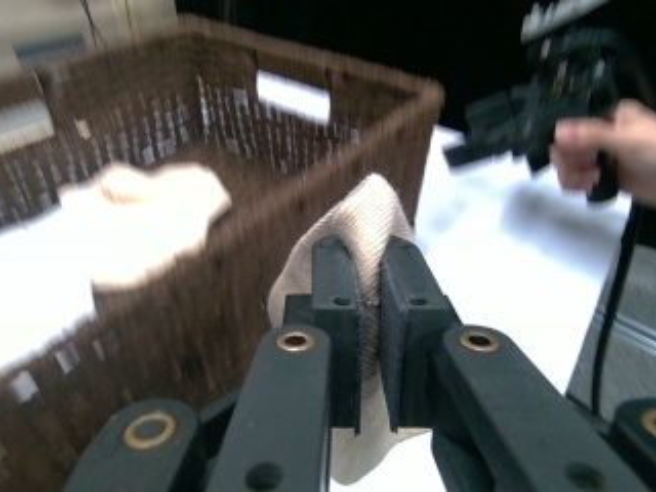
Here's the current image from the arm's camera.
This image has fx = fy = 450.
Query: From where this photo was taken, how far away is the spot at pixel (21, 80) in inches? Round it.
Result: About 13 inches.
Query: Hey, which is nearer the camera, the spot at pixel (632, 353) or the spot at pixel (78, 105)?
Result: The spot at pixel (78, 105).
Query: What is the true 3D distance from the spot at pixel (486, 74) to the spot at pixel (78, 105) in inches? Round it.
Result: About 43 inches.
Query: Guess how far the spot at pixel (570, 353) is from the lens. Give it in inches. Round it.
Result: About 12 inches.
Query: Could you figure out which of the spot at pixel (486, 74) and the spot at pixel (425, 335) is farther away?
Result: The spot at pixel (486, 74).
